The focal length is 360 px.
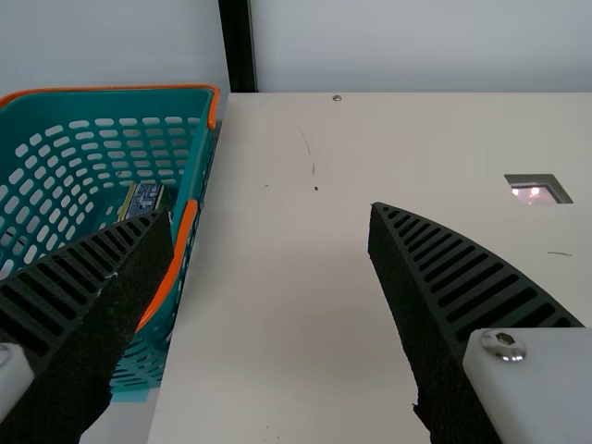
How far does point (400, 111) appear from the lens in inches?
20.75

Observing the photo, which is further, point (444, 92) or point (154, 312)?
point (444, 92)

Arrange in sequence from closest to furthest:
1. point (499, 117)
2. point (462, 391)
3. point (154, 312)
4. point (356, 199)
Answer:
point (462, 391) → point (154, 312) → point (356, 199) → point (499, 117)

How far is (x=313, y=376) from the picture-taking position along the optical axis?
28.0cm

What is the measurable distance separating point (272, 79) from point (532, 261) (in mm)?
455

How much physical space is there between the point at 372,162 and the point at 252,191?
0.506 ft

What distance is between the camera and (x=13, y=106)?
453mm

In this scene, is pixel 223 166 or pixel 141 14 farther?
pixel 141 14

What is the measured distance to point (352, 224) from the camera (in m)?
0.383

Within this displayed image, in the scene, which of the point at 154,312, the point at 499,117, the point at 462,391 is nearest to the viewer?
the point at 462,391

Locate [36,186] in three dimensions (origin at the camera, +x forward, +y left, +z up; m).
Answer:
(0.473, 0.344, 0.039)

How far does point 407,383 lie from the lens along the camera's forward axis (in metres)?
0.276

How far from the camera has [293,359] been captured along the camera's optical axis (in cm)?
28.8

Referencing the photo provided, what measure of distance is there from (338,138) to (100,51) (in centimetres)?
41.1

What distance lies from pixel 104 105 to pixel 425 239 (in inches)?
21.06

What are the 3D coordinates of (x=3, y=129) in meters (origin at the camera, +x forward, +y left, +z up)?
(0.434, 0.356, 0.105)

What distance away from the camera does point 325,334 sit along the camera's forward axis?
30.2 centimetres

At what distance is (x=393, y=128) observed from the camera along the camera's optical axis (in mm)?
498

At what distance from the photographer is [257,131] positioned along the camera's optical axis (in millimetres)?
492

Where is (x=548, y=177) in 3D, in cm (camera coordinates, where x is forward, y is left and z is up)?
(43.4, -30.6, 4.7)

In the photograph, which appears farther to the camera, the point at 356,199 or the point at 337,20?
the point at 337,20

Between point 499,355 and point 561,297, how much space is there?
337 millimetres

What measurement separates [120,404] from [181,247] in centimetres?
19.7
